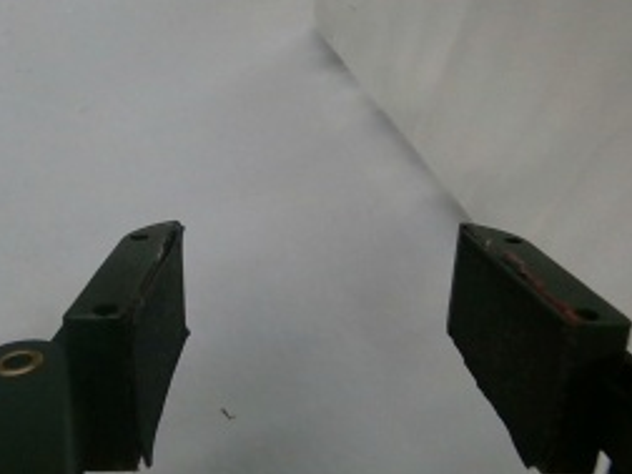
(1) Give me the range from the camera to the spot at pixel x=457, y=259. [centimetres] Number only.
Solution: 10.5
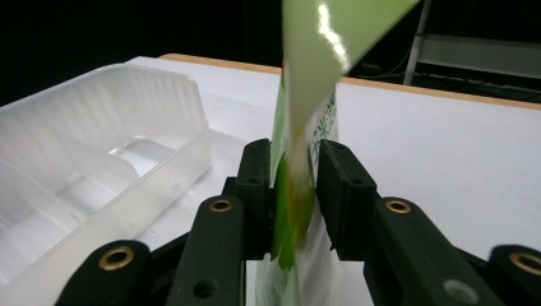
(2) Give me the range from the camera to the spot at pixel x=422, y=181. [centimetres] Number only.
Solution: 25.0
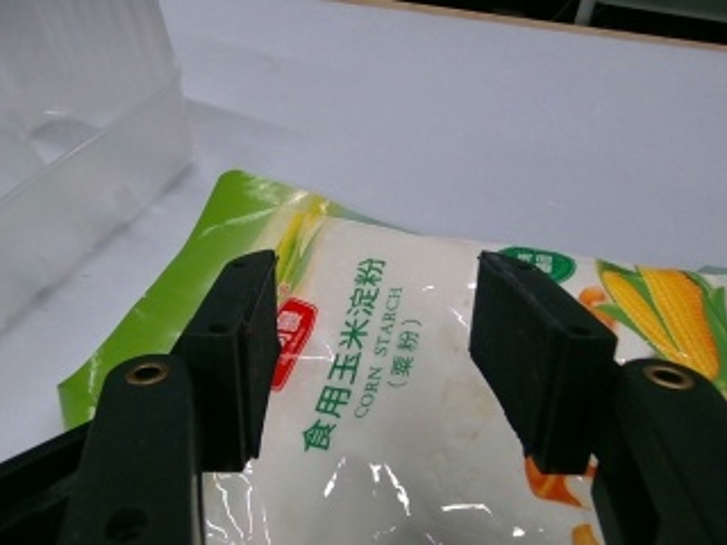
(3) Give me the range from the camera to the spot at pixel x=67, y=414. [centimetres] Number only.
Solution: 16.9
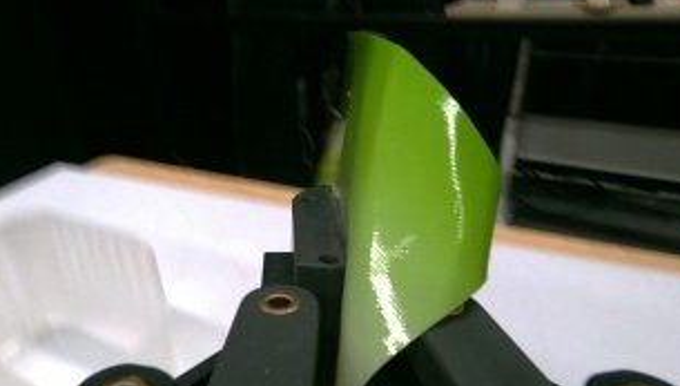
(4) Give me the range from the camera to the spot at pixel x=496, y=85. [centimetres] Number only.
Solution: 156.7
